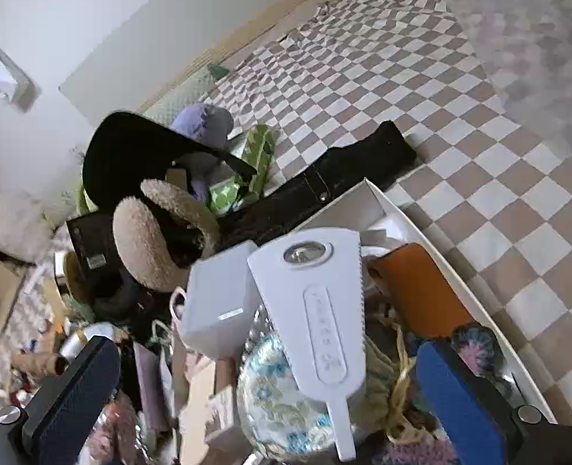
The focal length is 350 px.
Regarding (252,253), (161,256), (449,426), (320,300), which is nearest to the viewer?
(449,426)

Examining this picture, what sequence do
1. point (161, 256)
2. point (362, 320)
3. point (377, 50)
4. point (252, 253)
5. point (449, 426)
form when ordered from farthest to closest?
point (377, 50)
point (161, 256)
point (252, 253)
point (362, 320)
point (449, 426)

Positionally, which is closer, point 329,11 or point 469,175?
point 469,175

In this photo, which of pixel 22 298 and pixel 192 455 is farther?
pixel 22 298

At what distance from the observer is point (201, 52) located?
114.3 cm

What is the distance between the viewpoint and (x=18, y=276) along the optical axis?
1.09 meters

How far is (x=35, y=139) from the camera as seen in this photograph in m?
1.13

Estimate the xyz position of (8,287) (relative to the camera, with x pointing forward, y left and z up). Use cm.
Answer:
(108.1, 111.8, -21.7)

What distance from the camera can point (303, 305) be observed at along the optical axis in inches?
8.33

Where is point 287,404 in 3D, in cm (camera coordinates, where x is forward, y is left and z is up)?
(19.1, -0.1, -10.2)

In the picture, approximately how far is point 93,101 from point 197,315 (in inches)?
48.02

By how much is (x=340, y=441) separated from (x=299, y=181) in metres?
0.35

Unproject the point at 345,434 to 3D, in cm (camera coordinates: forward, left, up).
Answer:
(13.8, -2.8, -9.0)

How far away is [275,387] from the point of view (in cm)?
19.9

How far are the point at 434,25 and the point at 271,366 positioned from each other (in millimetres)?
666

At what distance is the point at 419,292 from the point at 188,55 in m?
1.22

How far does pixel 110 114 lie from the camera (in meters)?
0.41

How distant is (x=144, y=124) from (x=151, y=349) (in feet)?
0.94

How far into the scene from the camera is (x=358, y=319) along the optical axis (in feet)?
0.63

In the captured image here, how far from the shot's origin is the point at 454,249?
0.931 feet

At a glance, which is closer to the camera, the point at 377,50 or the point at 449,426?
the point at 449,426

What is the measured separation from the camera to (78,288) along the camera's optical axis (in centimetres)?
49.2

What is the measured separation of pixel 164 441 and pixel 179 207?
29.3 cm
